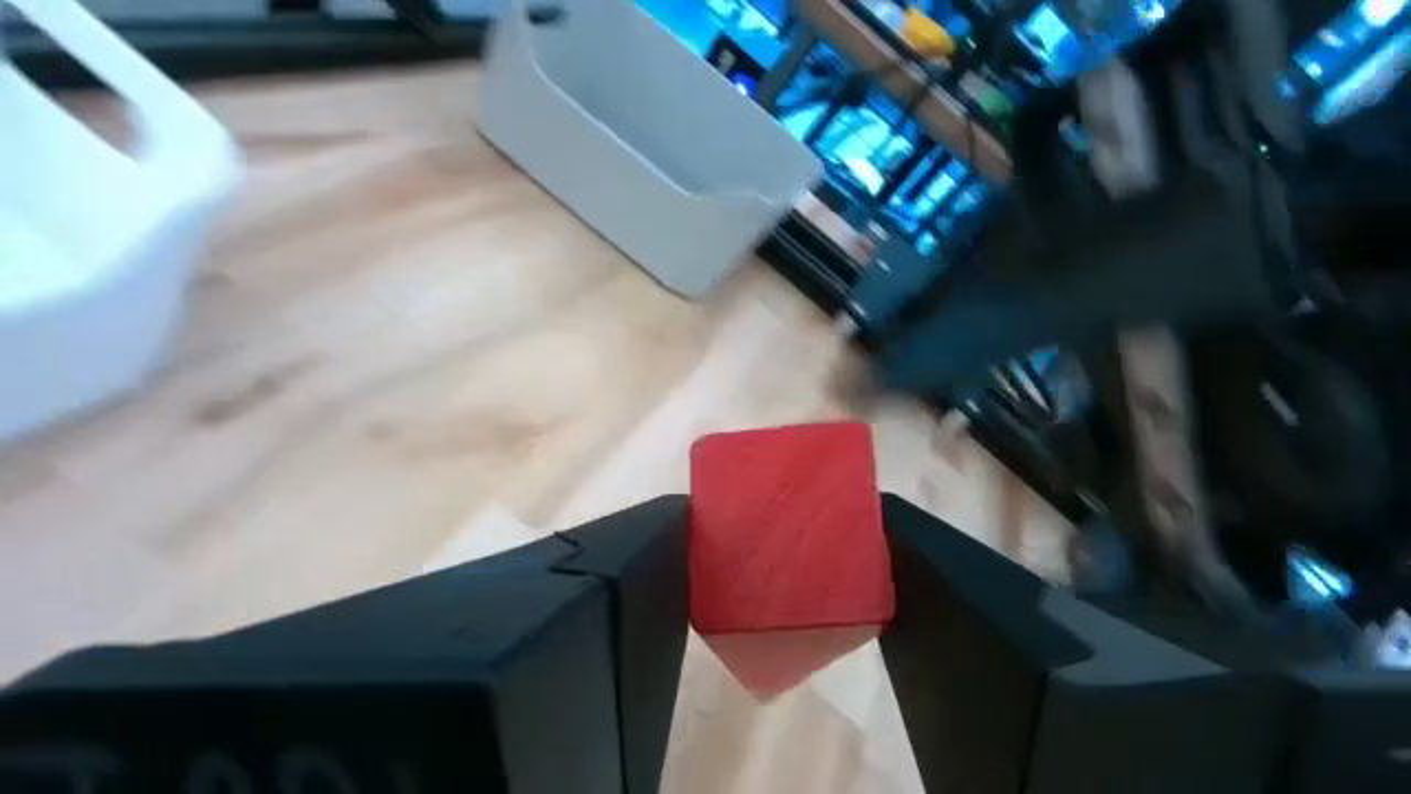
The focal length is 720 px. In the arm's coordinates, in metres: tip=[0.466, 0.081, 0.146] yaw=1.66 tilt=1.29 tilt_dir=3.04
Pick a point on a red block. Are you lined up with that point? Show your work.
Red block: at (790, 563)
Spot straight below the gripper: (778, 529)
Error right in the picture ≈ -0.005 m
Error up in the picture ≈ -0.014 m
Picture right, in the arm's axes = (cos(yaw), sin(yaw)) = (cos(1.66), sin(1.66)) = (-0.089, 0.996)
Picture up, in the arm's axes = (-sin(yaw), cos(yaw)) = (-0.996, -0.089)
Move = error right · picture right + error up · picture up = -0.005 · (-0.089, 0.996) + (-0.014) · (-0.996, -0.089) = (0.014, -0.004) m
New position = tip + move = (0.466, 0.081) + (0.014, -0.004) = (0.480, 0.077) m
Length of the move = √(0.014² + (-0.004)²) = 0.015 m
Lined up (within 0.02 m)? 0.015 < 0.02, so yes
